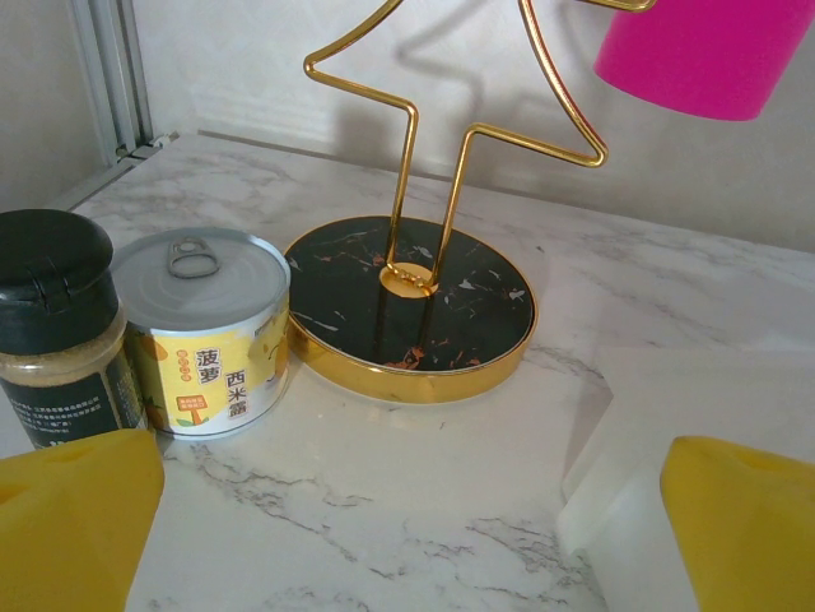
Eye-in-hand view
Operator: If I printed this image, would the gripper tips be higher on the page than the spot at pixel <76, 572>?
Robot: yes
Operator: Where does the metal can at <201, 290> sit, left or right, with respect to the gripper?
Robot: left
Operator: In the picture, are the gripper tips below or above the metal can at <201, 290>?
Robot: below
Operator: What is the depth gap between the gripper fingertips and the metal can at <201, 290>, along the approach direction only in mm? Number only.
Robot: 109
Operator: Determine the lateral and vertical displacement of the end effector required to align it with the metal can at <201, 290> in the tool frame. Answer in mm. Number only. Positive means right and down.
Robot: (-86, 22)
